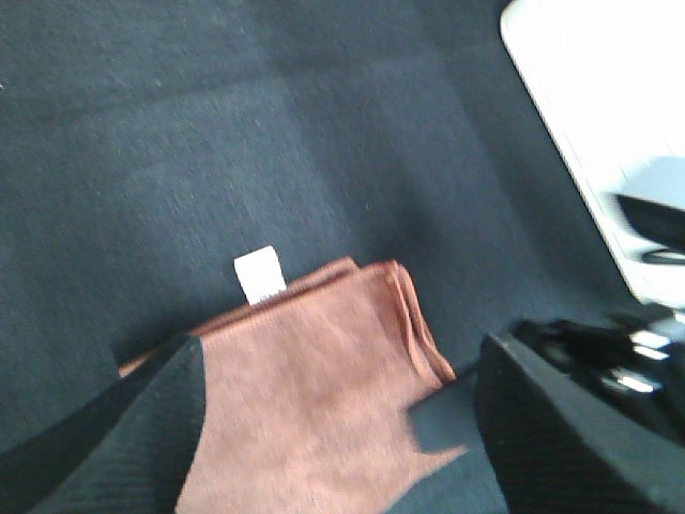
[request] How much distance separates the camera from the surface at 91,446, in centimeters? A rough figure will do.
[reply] roughly 7 cm
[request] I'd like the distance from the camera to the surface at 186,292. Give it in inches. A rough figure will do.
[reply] roughly 11 in
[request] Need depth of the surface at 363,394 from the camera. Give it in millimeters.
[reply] roughly 326 mm
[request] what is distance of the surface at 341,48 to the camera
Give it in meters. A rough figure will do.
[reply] roughly 0.40 m
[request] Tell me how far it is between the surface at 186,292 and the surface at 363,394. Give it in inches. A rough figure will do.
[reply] roughly 5 in
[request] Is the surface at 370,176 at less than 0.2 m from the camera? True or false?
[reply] false
